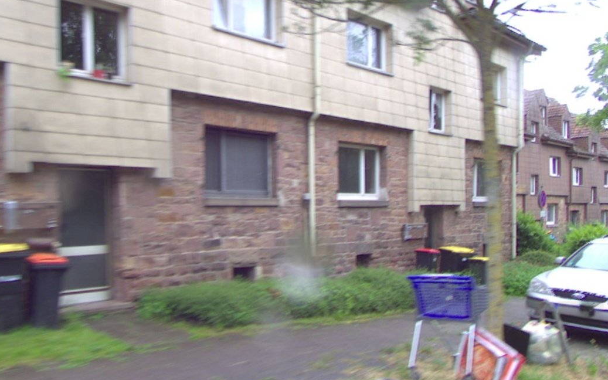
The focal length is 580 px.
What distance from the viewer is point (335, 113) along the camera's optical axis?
12.0 metres

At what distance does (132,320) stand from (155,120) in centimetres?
293

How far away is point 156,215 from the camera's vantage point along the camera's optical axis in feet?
28.9

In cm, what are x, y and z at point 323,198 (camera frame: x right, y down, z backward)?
(36, 18, -1192)

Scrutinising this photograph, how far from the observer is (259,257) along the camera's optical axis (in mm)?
10451

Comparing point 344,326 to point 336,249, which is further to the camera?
point 336,249

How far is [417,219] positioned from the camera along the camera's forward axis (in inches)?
573

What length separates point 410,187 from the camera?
46.9 feet

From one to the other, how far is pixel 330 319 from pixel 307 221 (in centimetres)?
285

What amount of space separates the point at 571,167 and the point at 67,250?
3511 centimetres

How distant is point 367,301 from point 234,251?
241 cm

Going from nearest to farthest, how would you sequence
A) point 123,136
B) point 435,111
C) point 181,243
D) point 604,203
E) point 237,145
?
point 123,136 → point 181,243 → point 237,145 → point 435,111 → point 604,203

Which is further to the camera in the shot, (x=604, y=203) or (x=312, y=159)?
(x=604, y=203)

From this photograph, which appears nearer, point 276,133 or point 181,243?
point 181,243

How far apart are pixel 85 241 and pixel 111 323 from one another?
2394 mm

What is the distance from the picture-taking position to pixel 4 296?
6.34 metres

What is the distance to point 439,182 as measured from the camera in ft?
49.2

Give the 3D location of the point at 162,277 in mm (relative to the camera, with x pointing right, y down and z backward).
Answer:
(-2215, 1316, -8827)

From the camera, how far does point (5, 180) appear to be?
709cm

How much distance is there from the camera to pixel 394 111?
1360 cm

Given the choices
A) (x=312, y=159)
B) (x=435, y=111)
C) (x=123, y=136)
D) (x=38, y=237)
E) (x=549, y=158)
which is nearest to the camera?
(x=38, y=237)

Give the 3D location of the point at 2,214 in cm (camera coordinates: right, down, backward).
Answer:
(-379, 29, -688)

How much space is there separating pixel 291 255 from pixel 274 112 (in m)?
2.61
